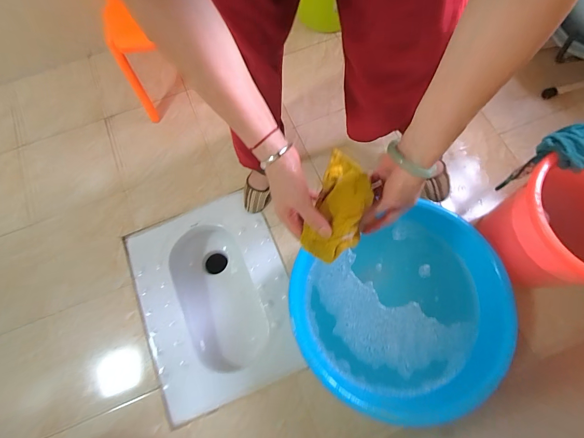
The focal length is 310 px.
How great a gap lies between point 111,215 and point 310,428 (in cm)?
83.4

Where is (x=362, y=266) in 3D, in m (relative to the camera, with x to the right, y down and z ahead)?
(0.183, 0.124, 0.799)

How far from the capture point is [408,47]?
566 mm

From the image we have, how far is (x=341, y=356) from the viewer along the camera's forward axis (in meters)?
0.73

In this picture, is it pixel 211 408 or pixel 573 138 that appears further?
pixel 211 408

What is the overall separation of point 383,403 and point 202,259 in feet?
2.27

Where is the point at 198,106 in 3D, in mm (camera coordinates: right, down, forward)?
(-326, -393, 1076)

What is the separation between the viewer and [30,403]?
0.86 meters

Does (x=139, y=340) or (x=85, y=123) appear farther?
(x=85, y=123)

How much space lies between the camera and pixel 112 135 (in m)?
1.06

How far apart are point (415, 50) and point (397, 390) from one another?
711 millimetres

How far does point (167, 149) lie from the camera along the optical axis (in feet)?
3.43

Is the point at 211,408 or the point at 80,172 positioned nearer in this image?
the point at 211,408

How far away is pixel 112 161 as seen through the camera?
103.1 cm

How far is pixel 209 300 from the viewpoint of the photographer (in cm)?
99.2

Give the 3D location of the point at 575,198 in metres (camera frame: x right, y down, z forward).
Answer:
(0.710, -0.050, 0.777)

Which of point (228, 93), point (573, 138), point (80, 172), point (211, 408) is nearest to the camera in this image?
point (228, 93)

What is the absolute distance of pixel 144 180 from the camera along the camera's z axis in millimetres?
1014

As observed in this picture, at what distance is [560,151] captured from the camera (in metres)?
0.64

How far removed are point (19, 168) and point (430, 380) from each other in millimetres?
1361

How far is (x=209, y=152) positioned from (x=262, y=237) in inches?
13.58

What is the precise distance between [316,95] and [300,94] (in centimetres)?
5.7

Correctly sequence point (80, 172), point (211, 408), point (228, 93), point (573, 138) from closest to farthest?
1. point (228, 93)
2. point (573, 138)
3. point (211, 408)
4. point (80, 172)
